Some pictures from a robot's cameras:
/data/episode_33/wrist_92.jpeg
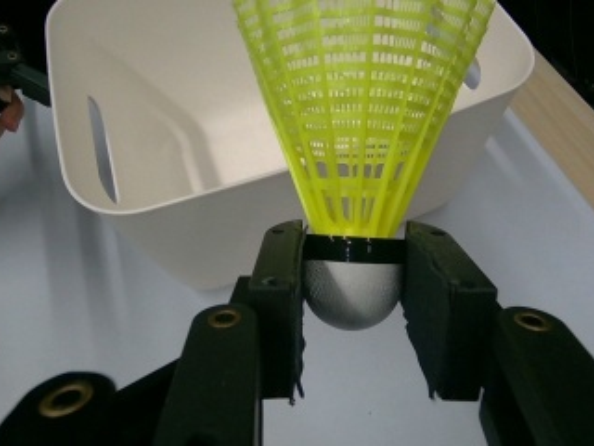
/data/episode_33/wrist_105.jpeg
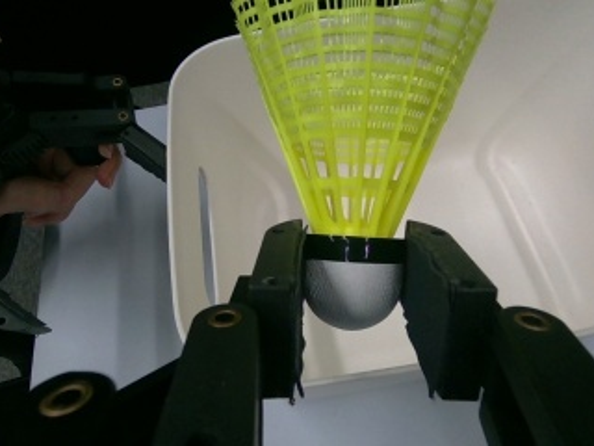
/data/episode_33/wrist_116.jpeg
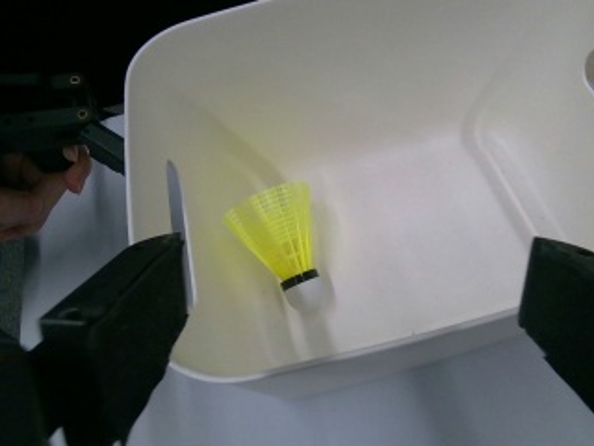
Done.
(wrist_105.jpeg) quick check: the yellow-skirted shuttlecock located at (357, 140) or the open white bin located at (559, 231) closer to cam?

the yellow-skirted shuttlecock

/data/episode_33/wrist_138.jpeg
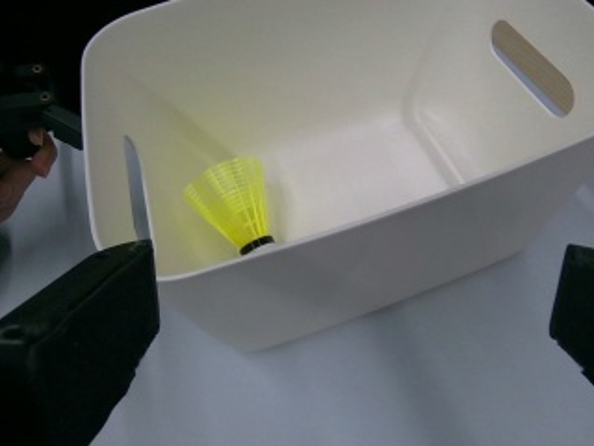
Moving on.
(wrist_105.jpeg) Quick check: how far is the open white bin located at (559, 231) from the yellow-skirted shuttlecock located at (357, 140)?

276 millimeters

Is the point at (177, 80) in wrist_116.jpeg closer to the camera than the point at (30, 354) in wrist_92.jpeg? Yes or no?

yes

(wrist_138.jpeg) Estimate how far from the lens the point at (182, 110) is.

296 millimeters

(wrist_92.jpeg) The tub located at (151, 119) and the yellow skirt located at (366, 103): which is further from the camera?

the tub

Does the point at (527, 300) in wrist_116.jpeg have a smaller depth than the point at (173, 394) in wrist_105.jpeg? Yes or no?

no

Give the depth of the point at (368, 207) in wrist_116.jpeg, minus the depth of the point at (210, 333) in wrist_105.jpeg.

245 millimeters

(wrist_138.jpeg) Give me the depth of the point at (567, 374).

247 millimeters

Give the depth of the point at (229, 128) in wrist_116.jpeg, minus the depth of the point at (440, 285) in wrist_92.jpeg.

198 millimeters

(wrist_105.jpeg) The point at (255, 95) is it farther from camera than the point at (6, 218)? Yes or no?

no

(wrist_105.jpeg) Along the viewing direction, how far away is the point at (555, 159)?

287 millimeters

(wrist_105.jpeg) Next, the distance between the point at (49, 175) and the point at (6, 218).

65 millimeters

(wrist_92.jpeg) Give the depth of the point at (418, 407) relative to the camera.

274 millimeters

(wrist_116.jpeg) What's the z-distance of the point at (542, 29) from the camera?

248 millimeters

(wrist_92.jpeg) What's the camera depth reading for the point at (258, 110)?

388 millimeters

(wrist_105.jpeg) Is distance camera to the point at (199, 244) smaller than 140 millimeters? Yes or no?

no

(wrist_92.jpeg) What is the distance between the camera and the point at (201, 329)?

66 millimeters

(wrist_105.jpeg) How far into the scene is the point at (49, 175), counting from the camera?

264 millimeters

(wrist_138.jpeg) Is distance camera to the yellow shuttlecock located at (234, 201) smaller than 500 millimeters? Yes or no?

yes

